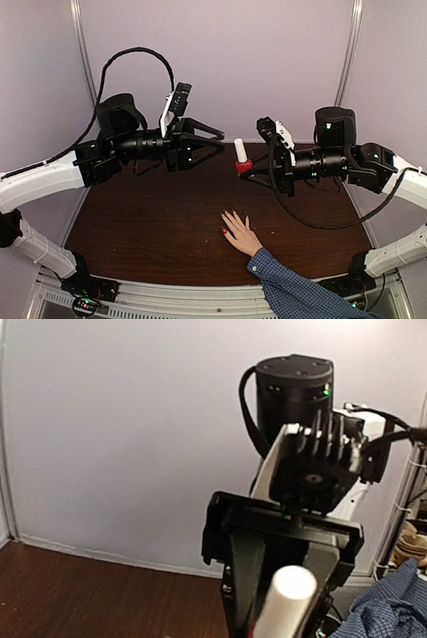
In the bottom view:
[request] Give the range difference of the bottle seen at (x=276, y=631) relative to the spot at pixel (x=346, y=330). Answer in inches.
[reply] -18.0 inches
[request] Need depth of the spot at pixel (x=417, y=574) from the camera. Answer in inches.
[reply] 28.7 inches
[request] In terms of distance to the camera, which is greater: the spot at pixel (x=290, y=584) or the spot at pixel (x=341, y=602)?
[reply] the spot at pixel (x=341, y=602)
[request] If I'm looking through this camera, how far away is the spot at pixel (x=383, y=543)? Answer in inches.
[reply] 29.3 inches
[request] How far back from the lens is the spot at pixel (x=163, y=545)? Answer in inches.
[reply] 30.6 inches
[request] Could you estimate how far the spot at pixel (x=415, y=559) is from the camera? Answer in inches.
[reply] 29.8 inches
